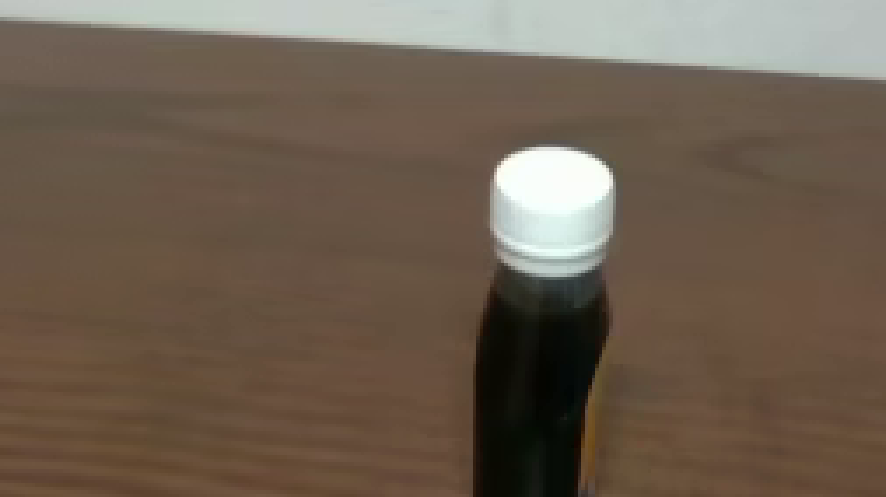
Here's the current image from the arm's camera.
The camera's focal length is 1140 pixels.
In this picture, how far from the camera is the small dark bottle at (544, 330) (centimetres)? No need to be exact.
Roughly 28 cm.

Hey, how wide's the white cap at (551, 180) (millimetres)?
28 mm

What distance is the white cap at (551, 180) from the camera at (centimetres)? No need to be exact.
27 cm, roughly.

